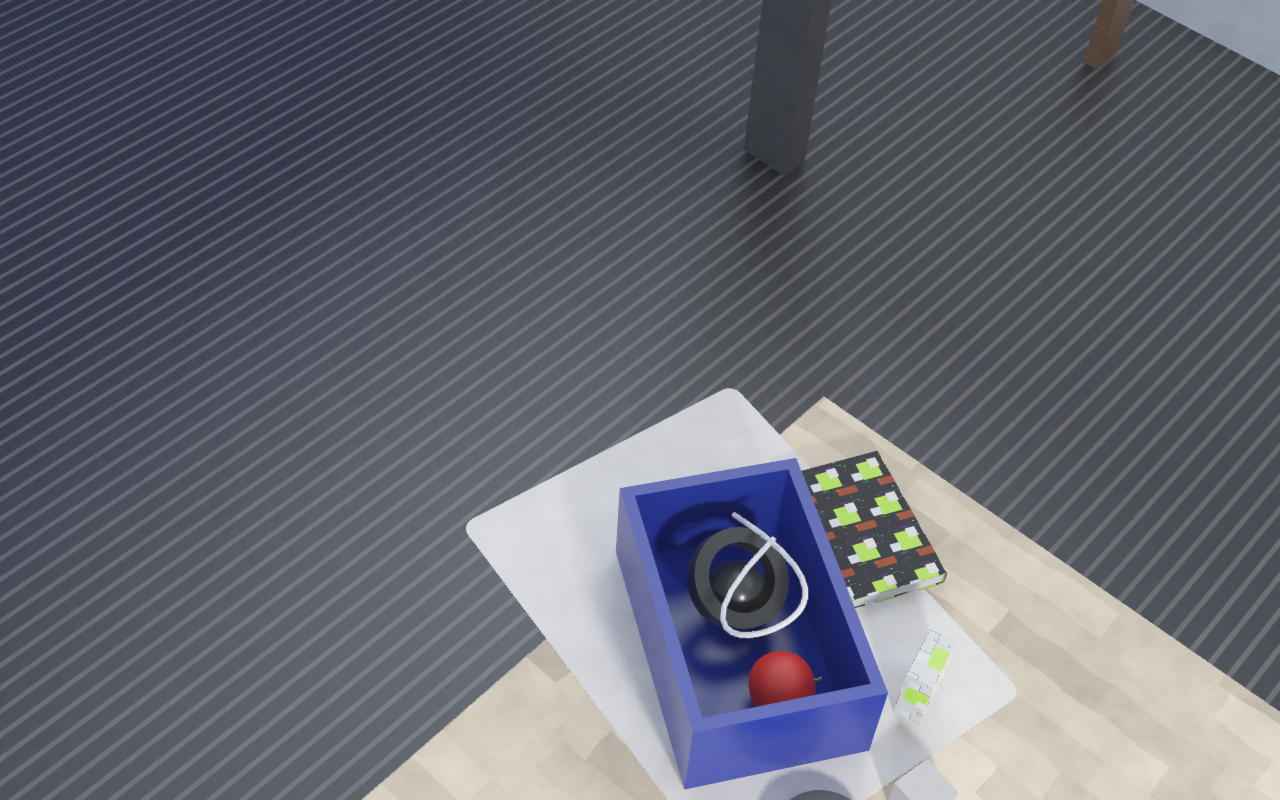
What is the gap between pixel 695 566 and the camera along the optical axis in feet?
5.529

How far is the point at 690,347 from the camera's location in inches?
120.78

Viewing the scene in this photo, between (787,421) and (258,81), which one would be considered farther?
(258,81)

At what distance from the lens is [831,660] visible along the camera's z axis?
67.03 inches

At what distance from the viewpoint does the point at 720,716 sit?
5.085 feet

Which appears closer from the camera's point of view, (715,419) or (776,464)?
(776,464)

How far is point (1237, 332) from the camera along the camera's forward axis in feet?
10.372

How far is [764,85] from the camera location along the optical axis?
327.6 cm

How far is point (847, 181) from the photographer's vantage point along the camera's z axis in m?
3.394

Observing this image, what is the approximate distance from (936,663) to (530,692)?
42.6 centimetres

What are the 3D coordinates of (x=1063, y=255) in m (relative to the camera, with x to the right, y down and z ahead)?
(0.868, -0.296, 3.279)

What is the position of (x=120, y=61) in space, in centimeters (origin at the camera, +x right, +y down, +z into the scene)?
(-114.8, -74.8, 353.6)

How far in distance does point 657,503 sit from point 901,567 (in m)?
0.290

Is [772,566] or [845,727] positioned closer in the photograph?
[845,727]

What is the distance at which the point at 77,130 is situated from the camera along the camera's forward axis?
3383 mm

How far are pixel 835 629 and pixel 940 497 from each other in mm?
291

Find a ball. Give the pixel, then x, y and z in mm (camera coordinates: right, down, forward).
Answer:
(744, 591), at (112, 205, 1712)

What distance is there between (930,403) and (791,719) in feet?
4.996
